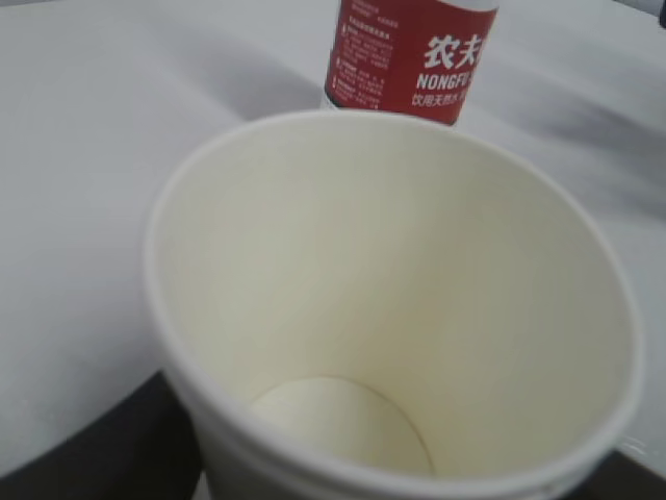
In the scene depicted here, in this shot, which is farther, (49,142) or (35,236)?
(49,142)

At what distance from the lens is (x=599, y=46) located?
1.594 ft

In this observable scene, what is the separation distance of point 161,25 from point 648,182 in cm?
30.8

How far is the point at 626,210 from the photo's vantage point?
0.815ft

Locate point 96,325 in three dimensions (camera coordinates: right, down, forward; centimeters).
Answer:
(-6.7, 2.6, 14.7)

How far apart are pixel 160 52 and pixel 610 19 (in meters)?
0.519

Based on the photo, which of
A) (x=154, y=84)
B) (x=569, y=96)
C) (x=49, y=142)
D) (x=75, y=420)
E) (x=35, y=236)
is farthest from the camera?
(x=569, y=96)

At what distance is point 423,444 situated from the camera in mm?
130

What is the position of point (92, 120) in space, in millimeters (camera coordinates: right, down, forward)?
(-108, -51, 232)

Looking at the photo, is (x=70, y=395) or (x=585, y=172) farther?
(x=585, y=172)

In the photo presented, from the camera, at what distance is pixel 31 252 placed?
0.539 ft

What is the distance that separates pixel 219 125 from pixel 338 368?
0.151 metres

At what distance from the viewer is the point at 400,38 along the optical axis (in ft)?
0.574

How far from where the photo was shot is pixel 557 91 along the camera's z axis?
368 mm

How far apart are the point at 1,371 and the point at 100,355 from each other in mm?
23

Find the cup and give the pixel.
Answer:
[395,314]

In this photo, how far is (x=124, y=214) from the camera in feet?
0.611

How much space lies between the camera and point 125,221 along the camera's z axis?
18.3cm
